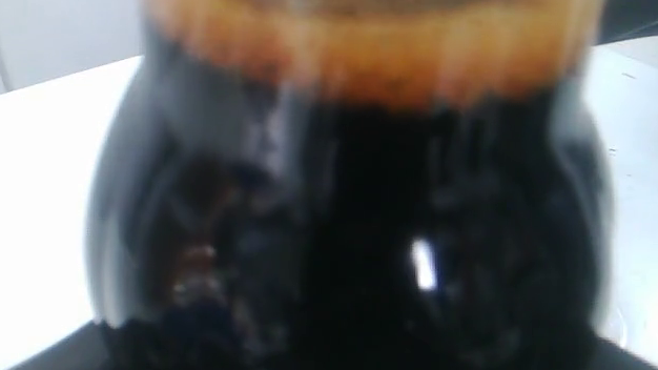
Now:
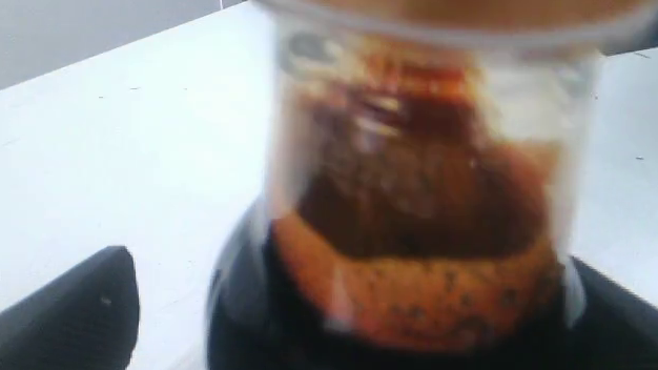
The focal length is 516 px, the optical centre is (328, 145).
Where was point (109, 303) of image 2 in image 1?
on the gripper
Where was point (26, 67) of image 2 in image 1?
[91, 61]
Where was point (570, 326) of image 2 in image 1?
on the gripper
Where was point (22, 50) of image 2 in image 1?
[89, 46]
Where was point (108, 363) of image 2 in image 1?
on the gripper
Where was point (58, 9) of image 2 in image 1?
[123, 13]
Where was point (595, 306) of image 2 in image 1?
on the gripper
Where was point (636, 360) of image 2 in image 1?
on the gripper
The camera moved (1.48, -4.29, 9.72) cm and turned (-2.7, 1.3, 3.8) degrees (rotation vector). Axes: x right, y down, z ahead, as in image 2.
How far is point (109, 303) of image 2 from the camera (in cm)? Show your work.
Match in image 1: it moves with the camera, so can't triangulate
Depth by eye ≈ 10.5 cm
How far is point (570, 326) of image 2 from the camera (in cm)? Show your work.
Match in image 1: it moves with the camera, so can't triangulate
Depth by eye ≈ 10.2 cm
